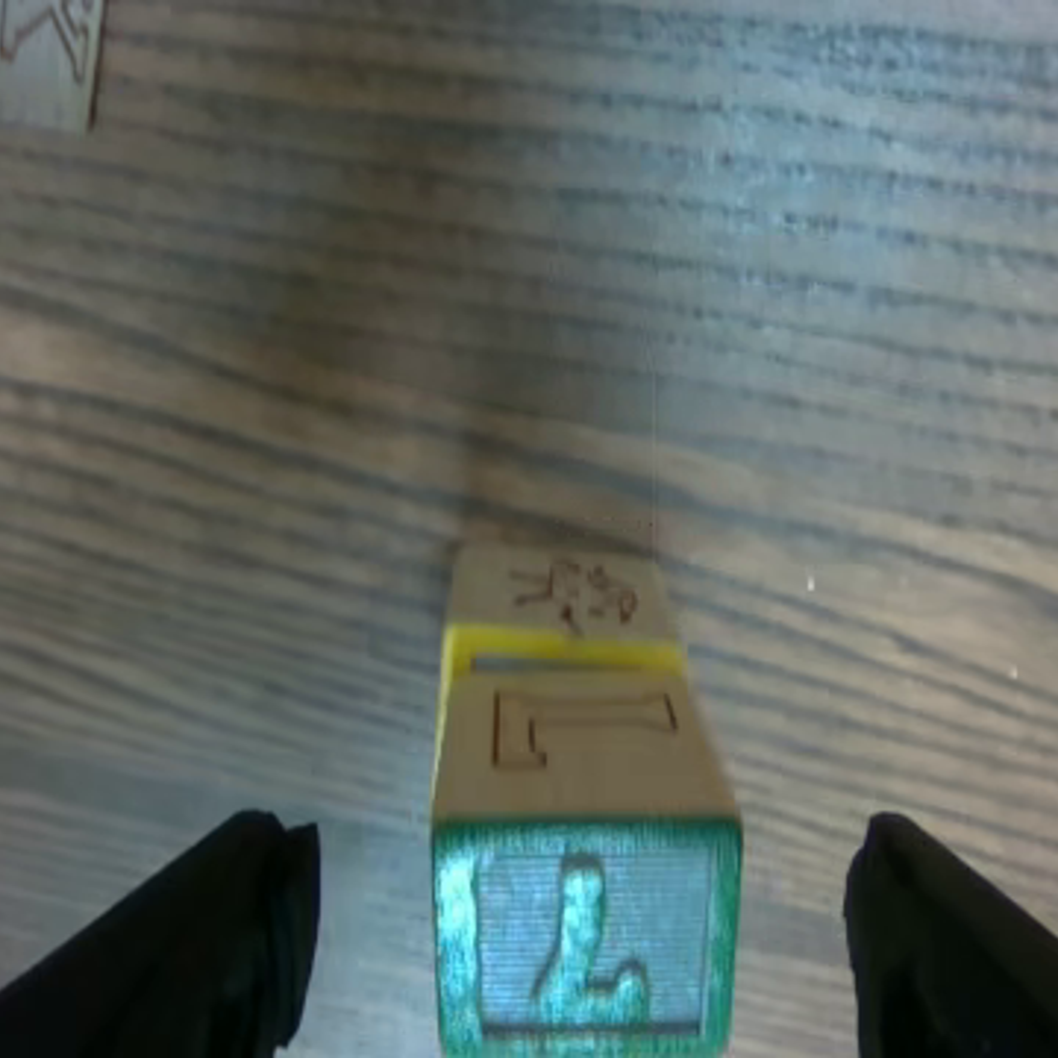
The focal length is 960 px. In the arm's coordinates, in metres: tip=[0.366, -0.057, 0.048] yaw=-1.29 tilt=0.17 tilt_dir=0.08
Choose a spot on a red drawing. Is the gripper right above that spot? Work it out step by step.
Red drawing: pixel (577, 586)
Spot straight below the gripper: (541, 868)
Gap right in the picture ≈ 0.005 m
Gap up in the picture ≈ 0.015 m
Picture right, in the arm's axes = (cos(yaw), sin(yaw)) = (cos(-1.29), sin(-1.29)) = (0.277, -0.961)
Picture up, in the arm's axes = (-sin(yaw), cos(yaw)) = (0.961, 0.277)
Move = gap right × picture right + gap up × picture up = 0.005 × (0.277, -0.961) + 0.015 × (0.961, 0.277) = (0.016, -0.001) m
New position = tip + move = (0.366, -0.057) + (0.016, -0.001) = (0.382, -0.058) m
Length of the move = √(0.016² + (-0.001)²) = 0.016 m
Lined up (within 0.02 m)? 0.016 < 0.02, so yes
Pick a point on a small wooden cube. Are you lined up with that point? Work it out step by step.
Small wooden cube: pixel (583, 809)
Spot straight below the gripper: (541, 868)
Gap right in the picture ≈ 0.004 m
Gap up in the picture ≈ 0.009 m
Picture right, in the arm's axes = (cos(yaw), sin(yaw)) = (cos(-1.29), sin(-1.29)) = (0.277, -0.961)
Picture up, in the arm's axes = (-sin(yaw), cos(yaw)) = (0.961, 0.277)
Move = gap right × picture right + gap up × picture up = 0.004 × (0.277, -0.961) + 0.009 × (0.961, 0.277) = (0.010, -0.001) m
New position = tip + move = (0.366, -0.057) + (0.010, -0.001) = (0.376, -0.058) m
Length of the move = √(0.010² + (-0.001)²) = 0.010 m
Lined up (within 0.02 m)? 0.010 < 0.02, so yes
